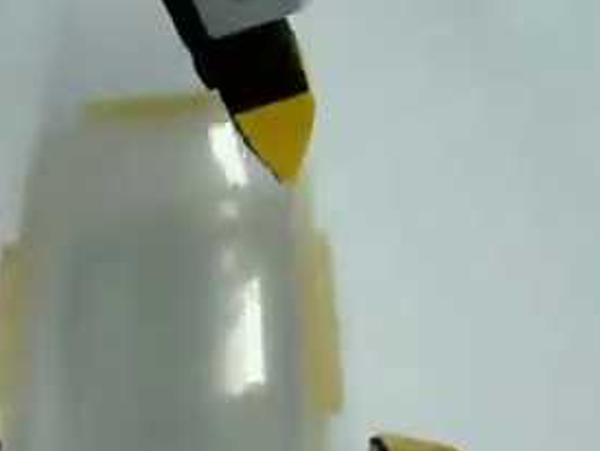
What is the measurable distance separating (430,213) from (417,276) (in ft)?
0.123

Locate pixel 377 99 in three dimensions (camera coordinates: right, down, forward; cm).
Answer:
(5.0, -7.6, 27.7)

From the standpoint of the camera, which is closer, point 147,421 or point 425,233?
point 147,421

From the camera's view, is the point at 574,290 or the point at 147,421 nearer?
the point at 147,421

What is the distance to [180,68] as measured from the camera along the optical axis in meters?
0.272

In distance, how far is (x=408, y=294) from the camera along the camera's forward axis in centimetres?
23.3

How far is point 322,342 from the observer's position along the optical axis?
21.9 cm

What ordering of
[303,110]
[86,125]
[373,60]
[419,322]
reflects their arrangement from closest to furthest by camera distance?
[303,110], [419,322], [86,125], [373,60]

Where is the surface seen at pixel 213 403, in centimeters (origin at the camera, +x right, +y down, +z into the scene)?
(-3.7, 8.3, 20.2)

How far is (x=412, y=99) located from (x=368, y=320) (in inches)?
5.54

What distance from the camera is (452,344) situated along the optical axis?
0.739 feet

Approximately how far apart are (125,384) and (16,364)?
61 mm

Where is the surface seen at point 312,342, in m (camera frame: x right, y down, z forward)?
(0.007, 0.056, 0.219)

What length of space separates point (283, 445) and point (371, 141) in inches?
6.67

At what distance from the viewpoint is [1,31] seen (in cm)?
27.7

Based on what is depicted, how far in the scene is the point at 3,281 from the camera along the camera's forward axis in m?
0.211

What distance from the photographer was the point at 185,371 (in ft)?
0.679

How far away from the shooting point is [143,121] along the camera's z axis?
256 mm

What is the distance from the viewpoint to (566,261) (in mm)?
251

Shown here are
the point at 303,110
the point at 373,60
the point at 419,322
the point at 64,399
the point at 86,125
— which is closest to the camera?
the point at 303,110

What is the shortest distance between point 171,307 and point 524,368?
19.1cm

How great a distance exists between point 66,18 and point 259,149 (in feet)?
0.870
